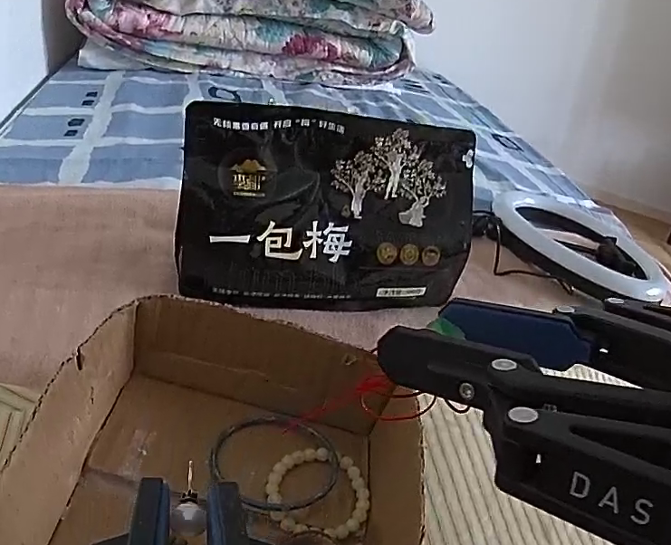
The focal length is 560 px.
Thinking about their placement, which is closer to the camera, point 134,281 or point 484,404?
point 484,404

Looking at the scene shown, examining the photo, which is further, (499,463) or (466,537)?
(466,537)

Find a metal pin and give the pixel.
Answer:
(188,516)

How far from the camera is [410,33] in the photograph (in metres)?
1.140

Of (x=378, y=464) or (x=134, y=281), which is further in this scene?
(x=134, y=281)

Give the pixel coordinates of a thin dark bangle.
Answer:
[273, 460]

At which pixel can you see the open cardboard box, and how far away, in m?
(110, 410), 0.290 m

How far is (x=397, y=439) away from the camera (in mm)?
290

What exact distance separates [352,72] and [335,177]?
0.826 m

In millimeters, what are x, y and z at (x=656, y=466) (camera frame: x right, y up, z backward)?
(67, -34, -94)

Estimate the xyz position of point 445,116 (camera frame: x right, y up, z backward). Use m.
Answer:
(0.255, 0.342, -1.189)

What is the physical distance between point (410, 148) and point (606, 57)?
5.815 feet

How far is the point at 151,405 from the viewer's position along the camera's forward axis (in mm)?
305

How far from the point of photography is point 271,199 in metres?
0.405

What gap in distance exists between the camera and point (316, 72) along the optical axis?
1141mm

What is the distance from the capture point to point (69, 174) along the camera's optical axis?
592 mm

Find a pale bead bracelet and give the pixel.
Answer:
(318, 492)

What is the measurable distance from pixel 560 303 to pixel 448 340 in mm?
448

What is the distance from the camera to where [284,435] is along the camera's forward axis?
317mm

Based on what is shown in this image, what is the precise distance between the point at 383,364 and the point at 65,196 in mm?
436

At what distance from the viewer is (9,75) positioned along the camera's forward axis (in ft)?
2.462
